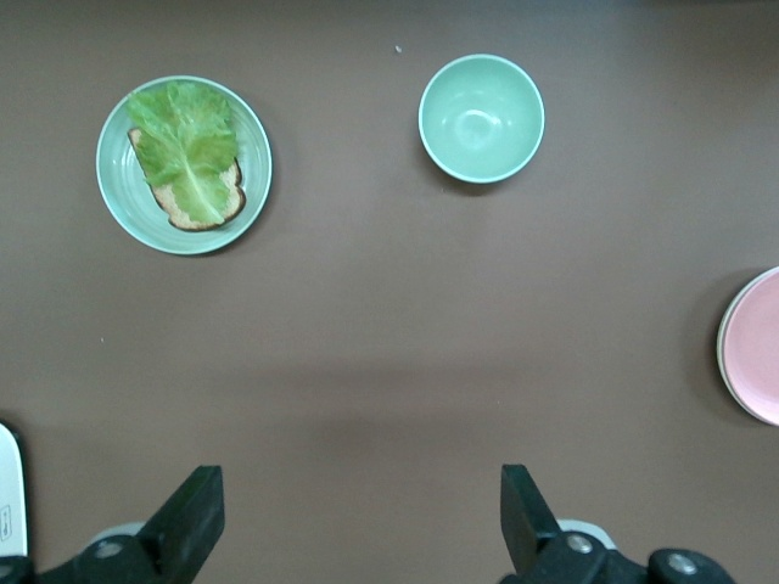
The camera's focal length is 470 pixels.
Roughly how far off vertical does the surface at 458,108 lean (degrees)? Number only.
72

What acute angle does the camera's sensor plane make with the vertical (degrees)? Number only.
88

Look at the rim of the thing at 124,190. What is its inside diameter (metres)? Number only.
0.19

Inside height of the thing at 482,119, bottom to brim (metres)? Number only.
0.04

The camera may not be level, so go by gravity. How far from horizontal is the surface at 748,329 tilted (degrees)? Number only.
10

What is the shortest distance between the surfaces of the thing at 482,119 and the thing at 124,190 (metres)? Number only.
0.17

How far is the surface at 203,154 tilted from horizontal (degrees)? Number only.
21

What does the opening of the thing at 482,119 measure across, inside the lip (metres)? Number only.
0.13

